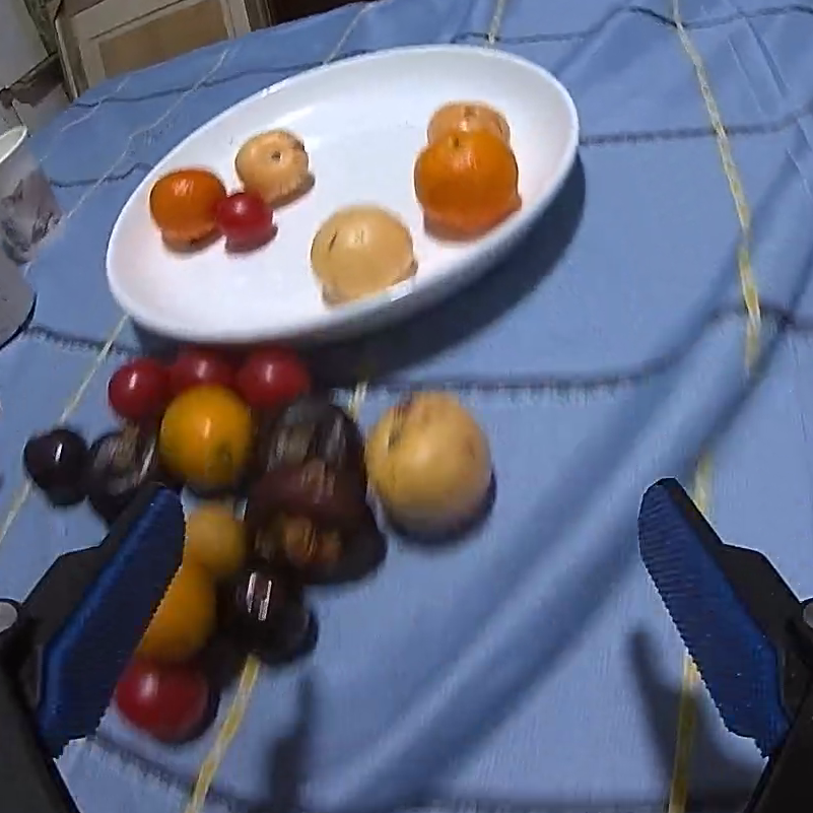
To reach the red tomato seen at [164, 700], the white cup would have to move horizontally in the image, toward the right.
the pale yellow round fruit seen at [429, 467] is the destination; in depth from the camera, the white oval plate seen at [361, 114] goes closer
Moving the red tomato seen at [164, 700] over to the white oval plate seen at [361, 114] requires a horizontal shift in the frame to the right.
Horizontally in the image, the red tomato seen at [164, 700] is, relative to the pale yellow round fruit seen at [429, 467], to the left.
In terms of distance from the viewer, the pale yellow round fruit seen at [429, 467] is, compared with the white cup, closer.
